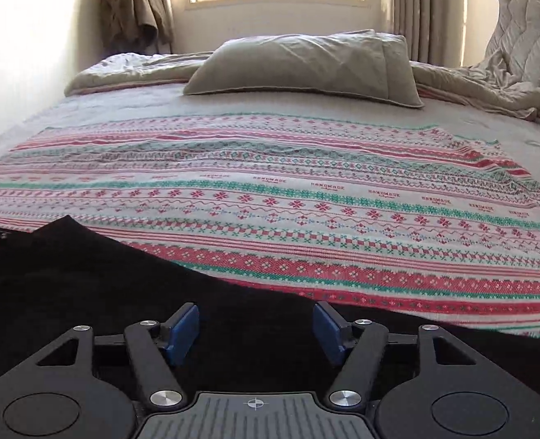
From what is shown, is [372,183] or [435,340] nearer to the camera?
[435,340]

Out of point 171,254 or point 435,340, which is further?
point 171,254

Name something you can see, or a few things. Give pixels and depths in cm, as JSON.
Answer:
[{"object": "bed", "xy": [318, 218], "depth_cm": 30.2}]

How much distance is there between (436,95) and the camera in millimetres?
832

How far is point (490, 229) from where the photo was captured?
0.287 m

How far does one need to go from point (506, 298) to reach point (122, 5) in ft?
8.326

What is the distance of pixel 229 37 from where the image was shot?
2079 millimetres

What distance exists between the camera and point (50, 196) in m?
0.363

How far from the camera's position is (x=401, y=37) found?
2.767 ft

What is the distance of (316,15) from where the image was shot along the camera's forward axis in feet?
6.372

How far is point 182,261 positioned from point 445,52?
2.551 meters

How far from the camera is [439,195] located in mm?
343

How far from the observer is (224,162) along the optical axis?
0.412 meters

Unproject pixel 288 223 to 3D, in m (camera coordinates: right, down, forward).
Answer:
(0.017, 0.004, 0.295)

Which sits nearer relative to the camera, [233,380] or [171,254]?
[233,380]

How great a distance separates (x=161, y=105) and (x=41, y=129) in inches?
15.12

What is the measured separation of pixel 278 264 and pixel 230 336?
89 mm

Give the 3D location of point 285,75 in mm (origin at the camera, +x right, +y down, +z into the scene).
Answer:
(45, -380, 742)
